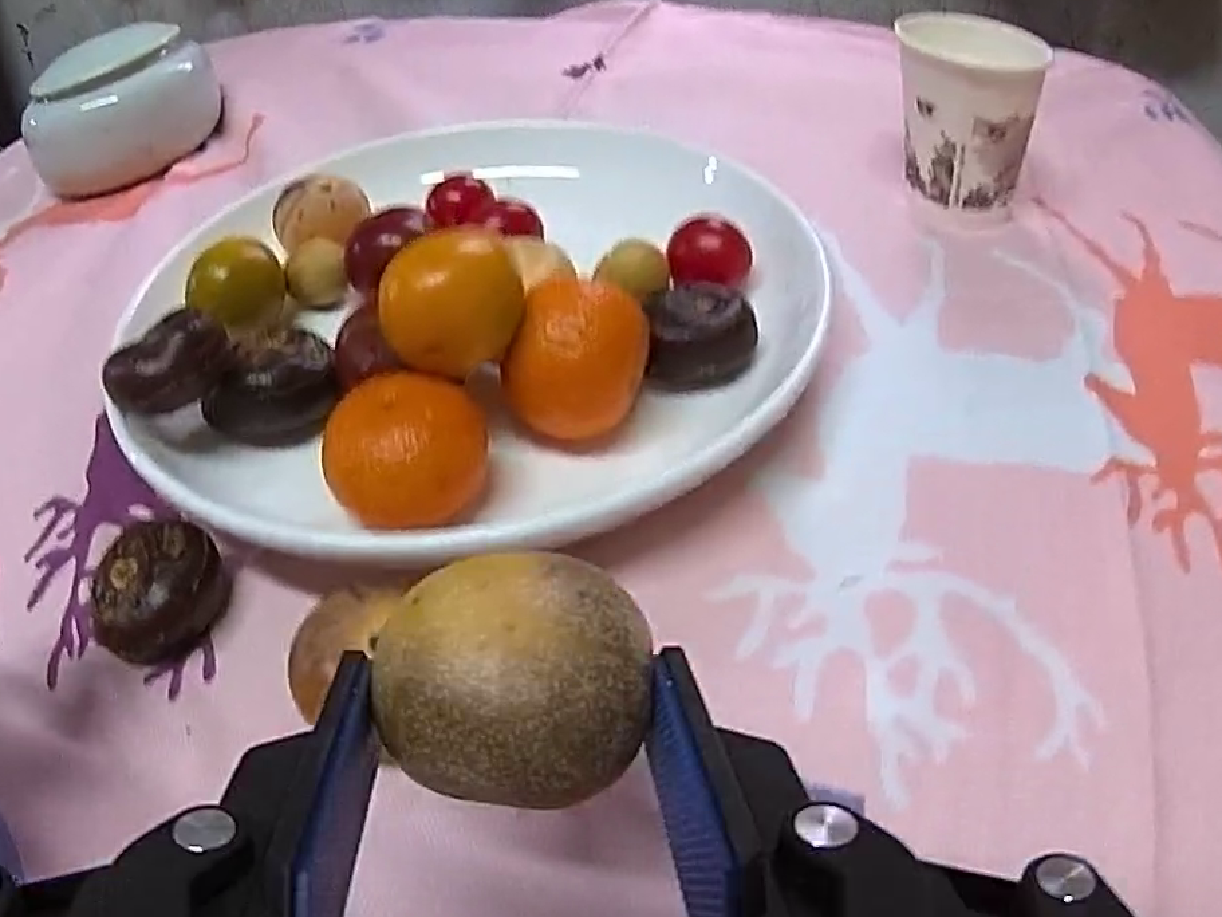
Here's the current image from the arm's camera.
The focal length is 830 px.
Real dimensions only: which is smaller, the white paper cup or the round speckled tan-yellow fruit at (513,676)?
The round speckled tan-yellow fruit
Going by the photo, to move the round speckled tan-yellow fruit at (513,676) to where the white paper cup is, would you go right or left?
Right
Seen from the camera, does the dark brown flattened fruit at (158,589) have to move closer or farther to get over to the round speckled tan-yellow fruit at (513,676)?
Closer
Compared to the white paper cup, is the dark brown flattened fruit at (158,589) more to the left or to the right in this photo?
Left
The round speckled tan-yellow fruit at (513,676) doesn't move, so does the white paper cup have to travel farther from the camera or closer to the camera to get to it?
Closer
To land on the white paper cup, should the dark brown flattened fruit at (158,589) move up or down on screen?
Up
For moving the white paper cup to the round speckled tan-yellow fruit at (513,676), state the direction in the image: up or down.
Down
